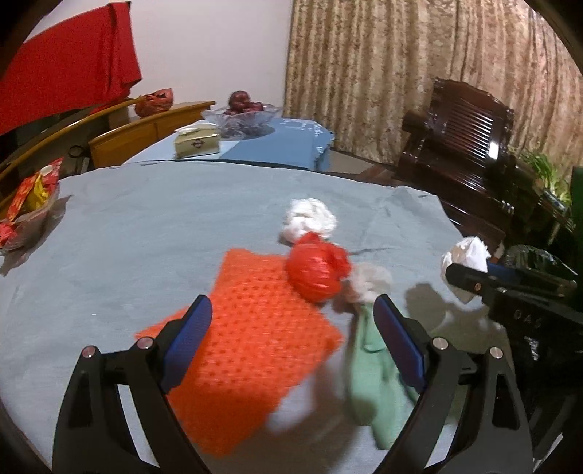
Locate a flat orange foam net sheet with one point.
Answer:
(255,346)

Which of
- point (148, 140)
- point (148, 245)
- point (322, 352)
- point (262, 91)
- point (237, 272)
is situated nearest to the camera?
point (322, 352)

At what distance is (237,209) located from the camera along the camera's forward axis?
319 mm

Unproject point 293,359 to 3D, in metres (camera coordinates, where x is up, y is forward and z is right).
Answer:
(-0.079, 0.135, 0.000)

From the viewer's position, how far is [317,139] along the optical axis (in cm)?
87.8

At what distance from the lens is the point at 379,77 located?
1.52 m

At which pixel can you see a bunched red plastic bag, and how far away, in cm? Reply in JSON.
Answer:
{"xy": [316, 271], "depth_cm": 17.7}

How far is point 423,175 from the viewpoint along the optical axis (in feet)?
3.47

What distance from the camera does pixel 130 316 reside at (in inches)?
6.73

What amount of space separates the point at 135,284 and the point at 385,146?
2.18 meters

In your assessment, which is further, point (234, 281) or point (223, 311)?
point (234, 281)

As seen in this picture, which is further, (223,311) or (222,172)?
(222,172)

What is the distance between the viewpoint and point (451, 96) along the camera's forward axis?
1112 millimetres

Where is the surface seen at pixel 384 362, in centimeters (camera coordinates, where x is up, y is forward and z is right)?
(-10.0, 15.2, 7.4)

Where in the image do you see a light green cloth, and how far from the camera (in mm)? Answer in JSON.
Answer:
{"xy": [375, 372], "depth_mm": 148}

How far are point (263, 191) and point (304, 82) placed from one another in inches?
88.83

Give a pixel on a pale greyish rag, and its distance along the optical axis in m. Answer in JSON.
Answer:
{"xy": [368, 280], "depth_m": 0.183}

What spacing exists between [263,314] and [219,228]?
0.16m

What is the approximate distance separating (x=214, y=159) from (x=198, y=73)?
1478 mm

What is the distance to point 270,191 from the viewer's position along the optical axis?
35.8 centimetres

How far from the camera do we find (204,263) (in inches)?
9.20
